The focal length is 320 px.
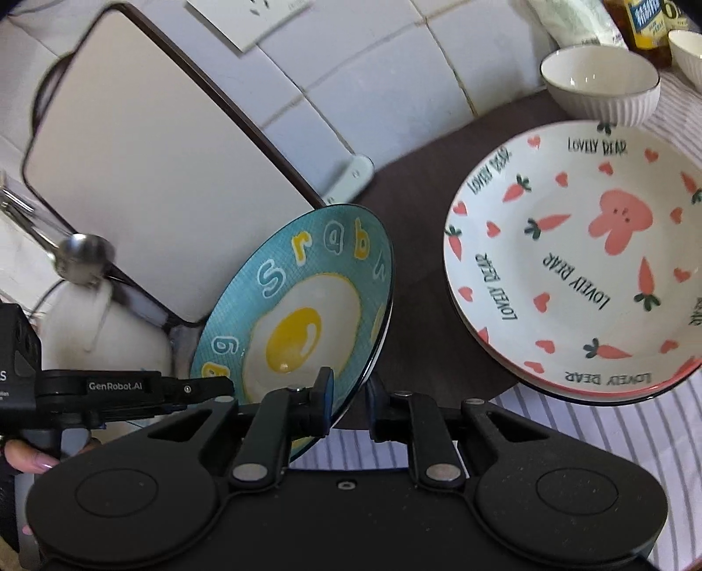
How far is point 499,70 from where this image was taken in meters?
0.26

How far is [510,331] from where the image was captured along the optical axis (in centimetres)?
15.6

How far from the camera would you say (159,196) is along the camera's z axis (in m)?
0.30

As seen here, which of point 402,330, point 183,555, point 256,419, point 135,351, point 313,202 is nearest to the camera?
point 183,555

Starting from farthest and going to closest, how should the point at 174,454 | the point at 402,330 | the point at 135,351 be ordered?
the point at 135,351
the point at 402,330
the point at 174,454

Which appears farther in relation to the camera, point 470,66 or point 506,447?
point 470,66

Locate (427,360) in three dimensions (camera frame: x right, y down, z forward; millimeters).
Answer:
(57, 39, 221)

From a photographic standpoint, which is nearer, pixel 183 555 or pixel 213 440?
pixel 183 555

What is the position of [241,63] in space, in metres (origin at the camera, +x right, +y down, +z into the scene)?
(-0.106, -0.241, 0.244)

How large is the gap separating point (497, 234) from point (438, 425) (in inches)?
6.61

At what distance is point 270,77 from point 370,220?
0.22 m

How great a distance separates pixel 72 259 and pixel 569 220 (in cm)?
52.2

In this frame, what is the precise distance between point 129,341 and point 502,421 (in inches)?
17.06

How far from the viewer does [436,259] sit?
250 mm

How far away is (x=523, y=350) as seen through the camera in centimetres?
14.5

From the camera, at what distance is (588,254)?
0.16m

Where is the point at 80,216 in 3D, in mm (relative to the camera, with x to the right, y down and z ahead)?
(-341, -113, 299)

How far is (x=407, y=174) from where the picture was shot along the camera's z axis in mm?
315

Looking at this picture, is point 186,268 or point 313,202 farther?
point 186,268

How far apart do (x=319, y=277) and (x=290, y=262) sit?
31 mm

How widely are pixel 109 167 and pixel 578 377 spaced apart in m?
0.44

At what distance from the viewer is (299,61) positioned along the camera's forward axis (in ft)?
0.83

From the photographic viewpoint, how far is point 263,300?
0.23 metres
